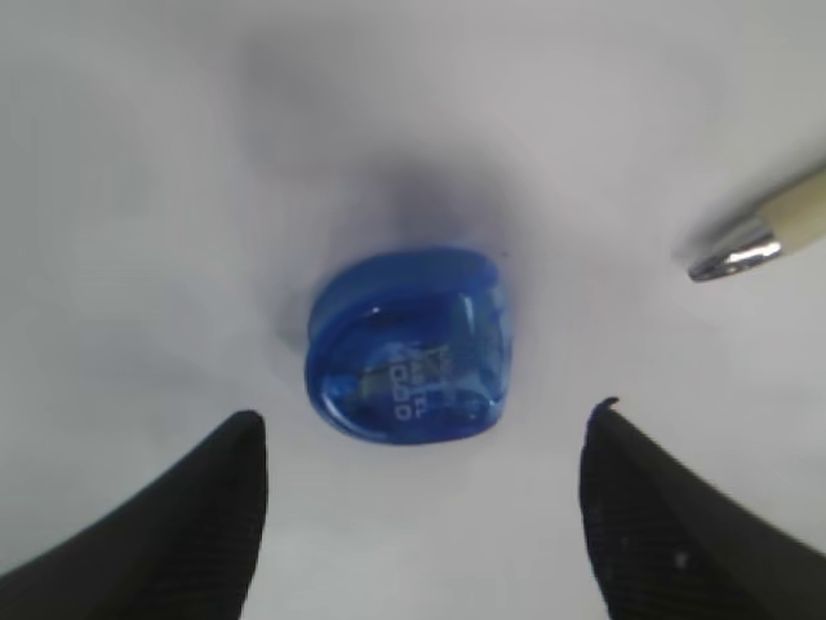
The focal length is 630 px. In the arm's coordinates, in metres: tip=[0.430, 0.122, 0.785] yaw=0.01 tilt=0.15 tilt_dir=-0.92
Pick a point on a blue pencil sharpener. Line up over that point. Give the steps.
Blue pencil sharpener: at (413, 341)
Going straight down, the gripper lands at: (424, 442)
Offset right in the picture: about -0.003 m
Offset up in the picture: about 0.023 m
Picture right, in the arm's axes = (cos(yaw), sin(yaw)) = (cos(0.01), sin(0.01)) = (1.000, 0.010)
Picture up, in the arm's axes = (-sin(yaw), cos(yaw)) = (-0.010, 1.000)
Move = offset right * picture right + offset up * picture up = -0.003 * (1.000, 0.010) + 0.023 * (-0.010, 1.000) = (-0.003, 0.023) m
New position = tip + move = (0.430, 0.122) + (-0.003, 0.023) = (0.427, 0.145) m
Length of the move = sqrt((-0.003)^2 + 0.023^2) = 0.023 m
Already lined up (within 0.02 m)? 0.023 >= 0.02, so no
